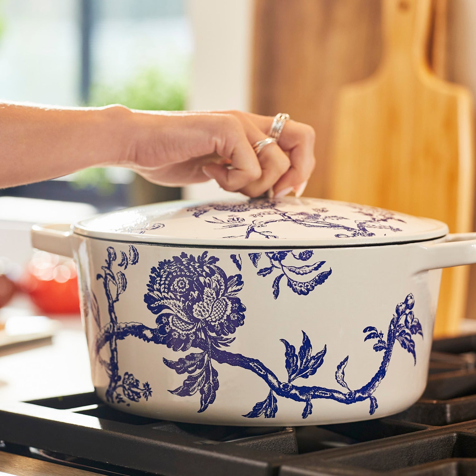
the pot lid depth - 56.4 cm
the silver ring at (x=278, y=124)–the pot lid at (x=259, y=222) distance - 14.5 cm
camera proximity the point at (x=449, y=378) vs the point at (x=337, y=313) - the point at (x=337, y=313)
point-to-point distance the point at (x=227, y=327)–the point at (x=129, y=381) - 8.2 cm
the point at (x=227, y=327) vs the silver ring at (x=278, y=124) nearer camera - the point at (x=227, y=327)
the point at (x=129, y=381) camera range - 57.2 cm
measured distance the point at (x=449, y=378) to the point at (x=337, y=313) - 18.7 cm
